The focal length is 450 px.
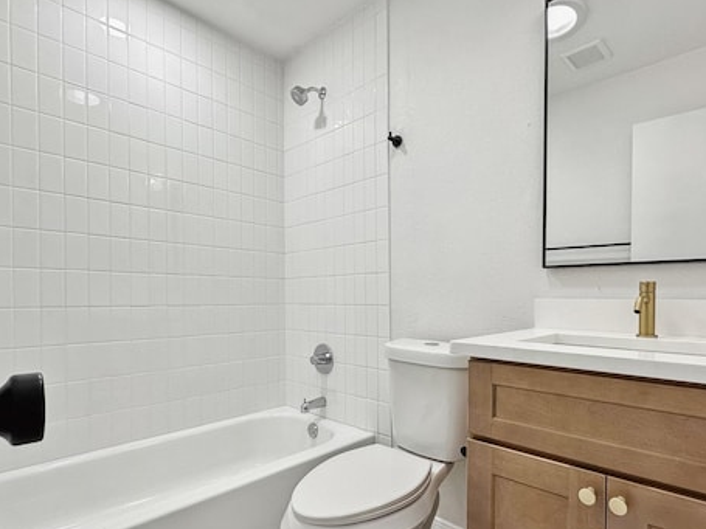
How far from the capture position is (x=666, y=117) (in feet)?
4.11

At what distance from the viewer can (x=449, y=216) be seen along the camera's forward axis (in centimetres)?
176

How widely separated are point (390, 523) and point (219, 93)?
2052 millimetres

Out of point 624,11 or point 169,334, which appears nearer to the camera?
point 624,11

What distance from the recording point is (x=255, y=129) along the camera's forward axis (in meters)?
2.47

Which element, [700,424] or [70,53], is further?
[70,53]

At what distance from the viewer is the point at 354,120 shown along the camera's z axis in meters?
2.18

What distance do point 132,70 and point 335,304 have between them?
4.32 ft

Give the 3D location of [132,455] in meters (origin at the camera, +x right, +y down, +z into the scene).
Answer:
(-0.90, 0.80, 1.89)

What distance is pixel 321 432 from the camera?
2.11m

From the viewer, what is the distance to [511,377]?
3.27ft

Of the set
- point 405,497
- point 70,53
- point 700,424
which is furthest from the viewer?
point 70,53

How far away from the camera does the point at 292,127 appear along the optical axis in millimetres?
2543

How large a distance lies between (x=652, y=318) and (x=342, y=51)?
1.80 metres

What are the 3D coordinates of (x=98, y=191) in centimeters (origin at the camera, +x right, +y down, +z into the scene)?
(-101, -28, 194)

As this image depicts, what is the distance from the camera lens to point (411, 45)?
1.94m

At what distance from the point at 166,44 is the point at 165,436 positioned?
1.74 meters

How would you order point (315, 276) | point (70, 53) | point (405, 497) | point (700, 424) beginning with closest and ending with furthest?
point (700, 424), point (405, 497), point (70, 53), point (315, 276)

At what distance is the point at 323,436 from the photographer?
209 centimetres

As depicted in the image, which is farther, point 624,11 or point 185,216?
point 185,216

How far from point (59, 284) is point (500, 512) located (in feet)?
5.73

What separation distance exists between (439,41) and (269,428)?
6.37 feet

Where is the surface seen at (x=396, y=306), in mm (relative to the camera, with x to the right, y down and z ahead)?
(194, 187, 1940)
